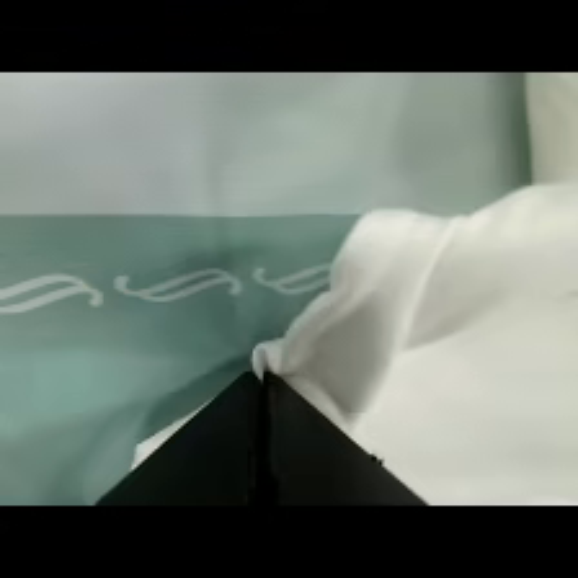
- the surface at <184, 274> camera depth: 0.158 m
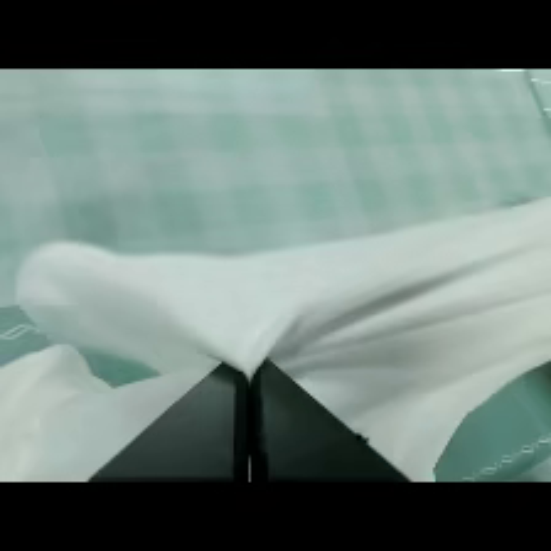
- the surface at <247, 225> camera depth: 0.544 m
